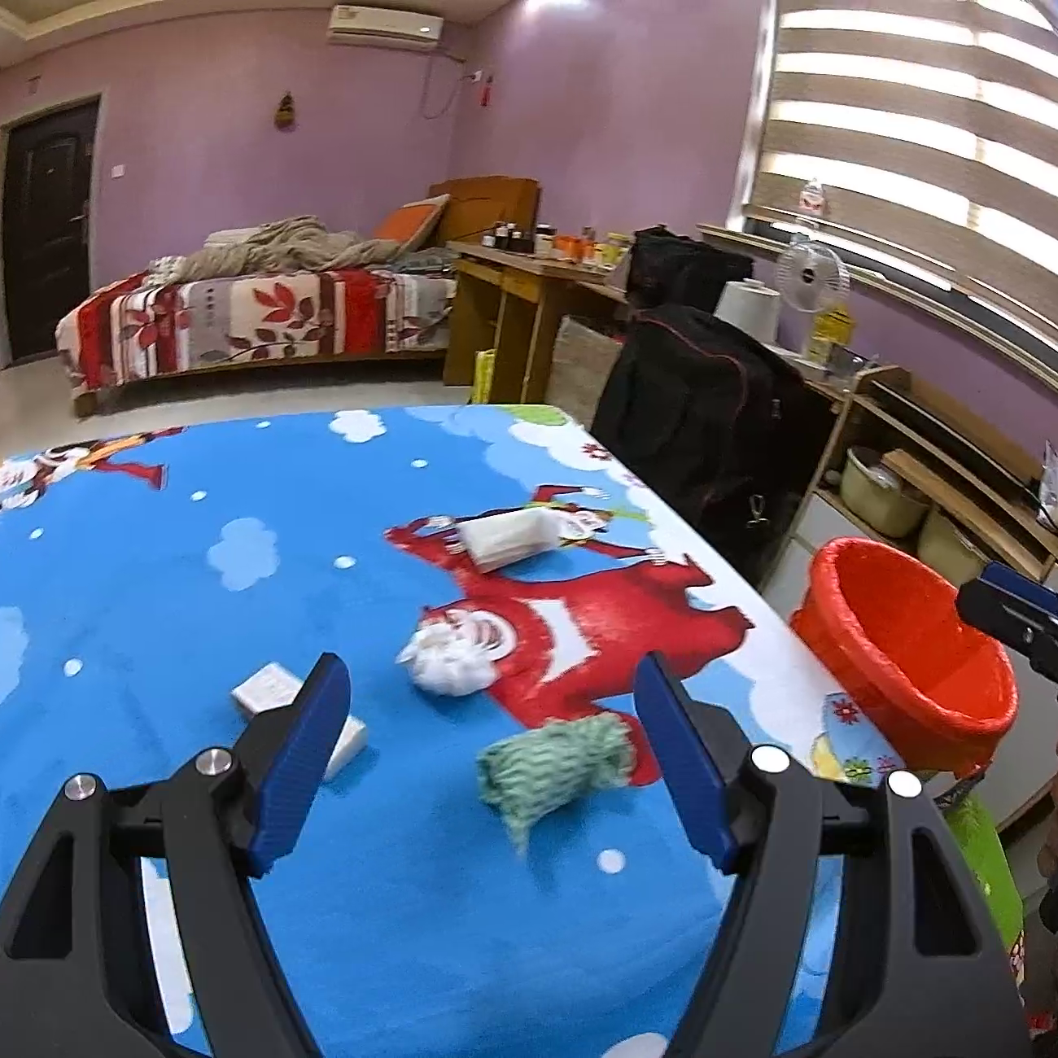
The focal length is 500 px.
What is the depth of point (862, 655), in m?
0.280
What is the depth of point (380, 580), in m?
0.334
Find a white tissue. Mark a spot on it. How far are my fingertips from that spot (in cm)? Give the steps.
Where the fingertips would meet: at (491, 666), depth ≈ 13.1 cm
White tissue: at (496, 541), depth ≈ 35.4 cm
Forward = object depth - fingertip depth = 35.4 - 13.1 = 22.3 cm
Right of the fingertips ≈ 0.3 cm
Down from the fingertips ≈ -3.0 cm
Distance = sqrt(forward^2 + right^2 + down^2) = sqrt(22.3^2 + 0.3^2 + (-3.0)^2) = 22.5 cm
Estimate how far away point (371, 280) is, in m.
1.986
